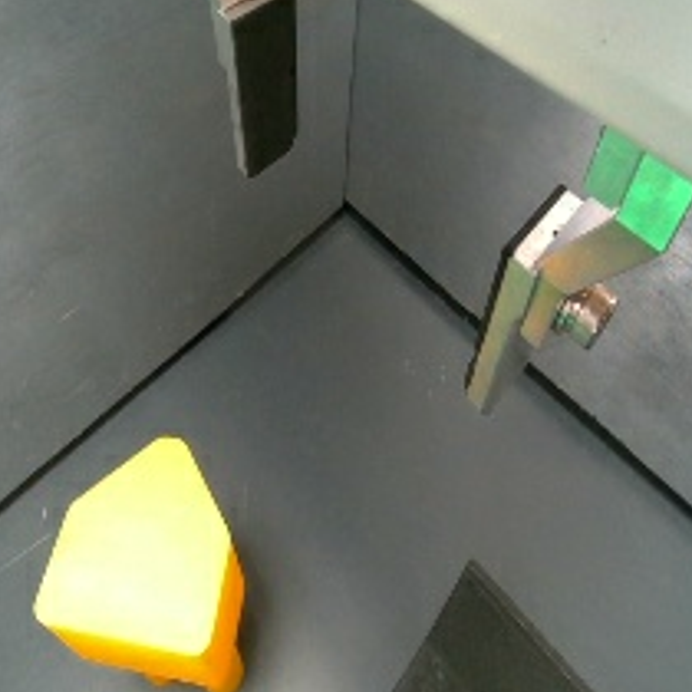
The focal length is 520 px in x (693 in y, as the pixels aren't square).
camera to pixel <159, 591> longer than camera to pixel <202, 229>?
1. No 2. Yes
1
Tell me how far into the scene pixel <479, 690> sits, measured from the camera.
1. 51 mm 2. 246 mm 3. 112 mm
2
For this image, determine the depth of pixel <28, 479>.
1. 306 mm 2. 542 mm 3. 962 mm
1
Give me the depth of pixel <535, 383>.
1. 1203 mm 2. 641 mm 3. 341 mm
3
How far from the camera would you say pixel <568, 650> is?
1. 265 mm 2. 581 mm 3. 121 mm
1
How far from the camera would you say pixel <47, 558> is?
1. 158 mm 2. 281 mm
2
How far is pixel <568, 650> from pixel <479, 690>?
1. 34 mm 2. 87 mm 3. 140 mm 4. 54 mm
4
